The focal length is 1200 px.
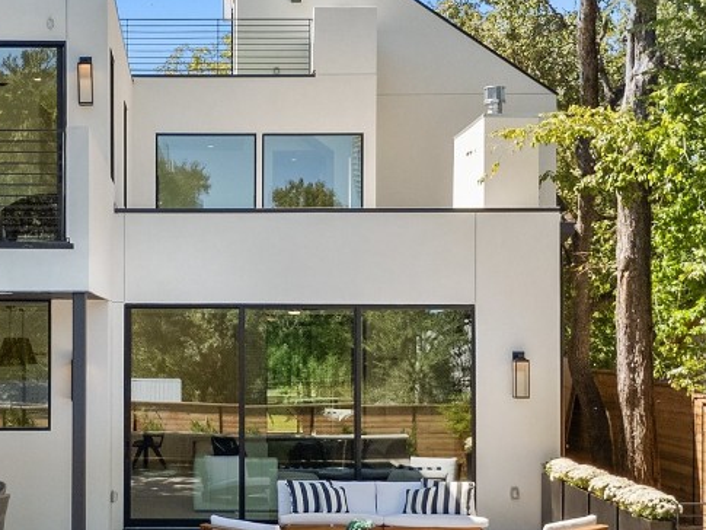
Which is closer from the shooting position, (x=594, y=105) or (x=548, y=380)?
(x=548, y=380)

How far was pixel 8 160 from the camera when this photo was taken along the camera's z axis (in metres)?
13.0

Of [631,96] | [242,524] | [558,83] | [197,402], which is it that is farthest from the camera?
[558,83]

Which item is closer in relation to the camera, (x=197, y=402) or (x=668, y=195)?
(x=197, y=402)

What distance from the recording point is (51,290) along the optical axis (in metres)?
11.1

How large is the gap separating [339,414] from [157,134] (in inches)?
188

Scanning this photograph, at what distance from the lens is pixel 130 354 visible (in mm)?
14296

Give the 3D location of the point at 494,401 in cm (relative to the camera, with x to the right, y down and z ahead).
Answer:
(164, 163, 1466)

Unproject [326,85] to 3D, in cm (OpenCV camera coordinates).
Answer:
(-40, -246, 1675)

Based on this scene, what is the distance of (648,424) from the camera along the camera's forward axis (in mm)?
17086

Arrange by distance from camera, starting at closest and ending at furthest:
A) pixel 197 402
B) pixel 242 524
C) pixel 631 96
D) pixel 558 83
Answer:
1. pixel 242 524
2. pixel 197 402
3. pixel 631 96
4. pixel 558 83

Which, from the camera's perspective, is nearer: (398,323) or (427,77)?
(398,323)

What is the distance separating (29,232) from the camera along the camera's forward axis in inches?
512

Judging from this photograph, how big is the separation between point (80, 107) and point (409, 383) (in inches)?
200

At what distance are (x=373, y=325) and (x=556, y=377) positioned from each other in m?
2.25

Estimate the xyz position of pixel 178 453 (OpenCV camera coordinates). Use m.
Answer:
(-2.12, 2.29, 14.35)

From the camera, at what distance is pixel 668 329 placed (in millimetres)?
18266

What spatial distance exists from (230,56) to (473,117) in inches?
179

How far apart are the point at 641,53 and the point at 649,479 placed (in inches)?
229

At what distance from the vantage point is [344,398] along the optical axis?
47.5 ft

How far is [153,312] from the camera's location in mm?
14392

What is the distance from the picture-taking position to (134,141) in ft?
53.2

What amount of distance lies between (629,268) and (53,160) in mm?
8371
